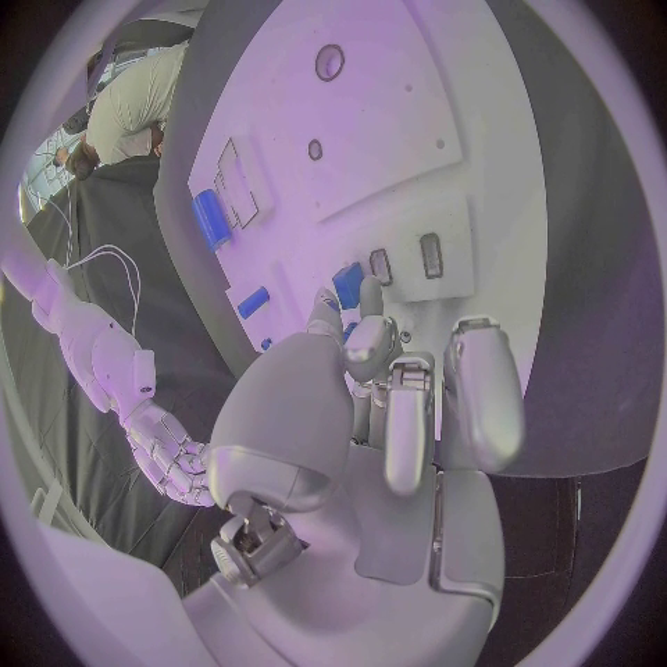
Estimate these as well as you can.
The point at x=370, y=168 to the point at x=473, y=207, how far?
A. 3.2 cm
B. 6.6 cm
B

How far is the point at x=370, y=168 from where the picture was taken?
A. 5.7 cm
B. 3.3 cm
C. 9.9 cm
C

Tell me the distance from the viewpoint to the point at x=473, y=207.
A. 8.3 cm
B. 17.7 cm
A

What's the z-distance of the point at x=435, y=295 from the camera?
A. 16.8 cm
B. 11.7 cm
B

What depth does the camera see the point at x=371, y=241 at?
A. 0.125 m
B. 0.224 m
A

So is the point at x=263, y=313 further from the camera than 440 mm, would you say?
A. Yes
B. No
B

